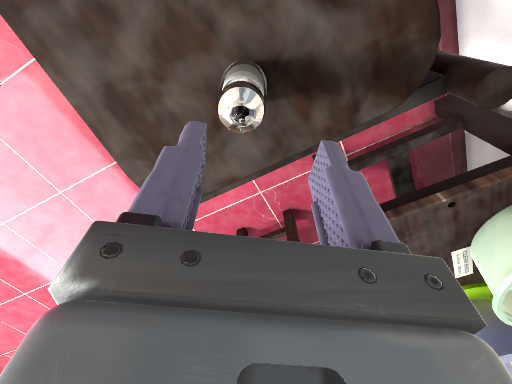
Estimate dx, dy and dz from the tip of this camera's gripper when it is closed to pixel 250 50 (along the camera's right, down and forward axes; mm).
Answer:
(-8, -101, 77)

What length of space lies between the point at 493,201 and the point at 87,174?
989 millimetres

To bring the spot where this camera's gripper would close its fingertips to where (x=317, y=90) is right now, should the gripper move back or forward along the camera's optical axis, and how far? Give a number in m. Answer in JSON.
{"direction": "forward", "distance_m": 0.096}

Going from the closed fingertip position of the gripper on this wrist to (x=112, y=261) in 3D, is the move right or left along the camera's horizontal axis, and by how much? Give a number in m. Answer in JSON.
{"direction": "left", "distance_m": 0.034}

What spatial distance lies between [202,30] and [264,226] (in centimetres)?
76.6

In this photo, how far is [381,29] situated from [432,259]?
222 millimetres

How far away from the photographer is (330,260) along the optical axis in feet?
0.220

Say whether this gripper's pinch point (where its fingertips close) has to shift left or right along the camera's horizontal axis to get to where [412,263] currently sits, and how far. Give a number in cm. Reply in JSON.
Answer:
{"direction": "right", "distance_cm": 3.9}

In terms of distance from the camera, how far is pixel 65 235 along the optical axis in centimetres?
95.0

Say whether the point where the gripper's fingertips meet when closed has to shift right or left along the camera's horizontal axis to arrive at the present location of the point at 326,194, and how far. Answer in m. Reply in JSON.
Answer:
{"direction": "right", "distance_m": 0.031}

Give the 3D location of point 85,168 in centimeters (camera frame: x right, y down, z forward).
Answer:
(-51.8, -7.1, 79.9)

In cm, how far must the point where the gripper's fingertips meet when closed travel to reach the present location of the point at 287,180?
68.8

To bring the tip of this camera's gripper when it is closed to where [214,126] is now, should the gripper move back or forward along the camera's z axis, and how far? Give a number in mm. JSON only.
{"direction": "forward", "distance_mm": 115}

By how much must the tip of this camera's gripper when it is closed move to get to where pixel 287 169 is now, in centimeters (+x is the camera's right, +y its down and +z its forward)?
(9.4, -4.7, 65.7)

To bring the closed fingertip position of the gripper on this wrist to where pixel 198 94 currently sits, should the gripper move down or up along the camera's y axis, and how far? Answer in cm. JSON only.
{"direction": "up", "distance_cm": 7.0}

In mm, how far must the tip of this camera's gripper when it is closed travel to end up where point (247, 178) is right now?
172

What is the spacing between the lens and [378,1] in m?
0.211

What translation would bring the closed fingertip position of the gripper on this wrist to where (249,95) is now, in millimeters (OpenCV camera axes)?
(-7, -40, 17)

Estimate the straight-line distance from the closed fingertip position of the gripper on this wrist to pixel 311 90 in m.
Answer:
0.131

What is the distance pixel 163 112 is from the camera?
0.258 m
